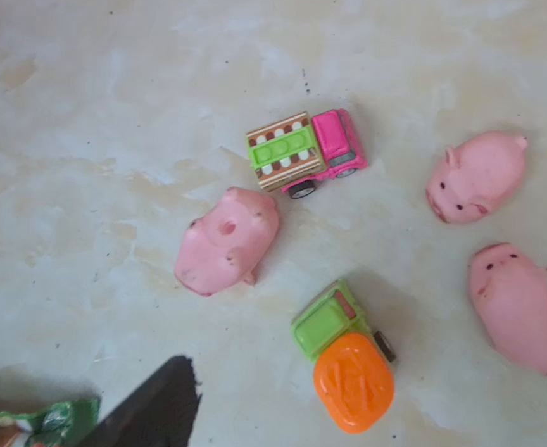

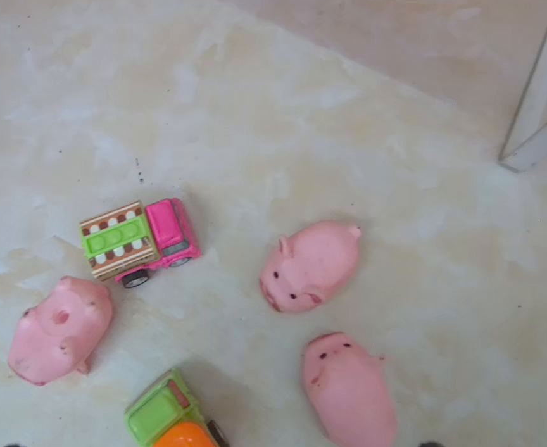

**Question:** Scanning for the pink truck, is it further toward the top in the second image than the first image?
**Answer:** No.

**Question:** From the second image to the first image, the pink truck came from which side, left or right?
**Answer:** Left.

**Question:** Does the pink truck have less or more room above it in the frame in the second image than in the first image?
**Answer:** More.

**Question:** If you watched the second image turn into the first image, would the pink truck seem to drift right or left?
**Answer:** Right.

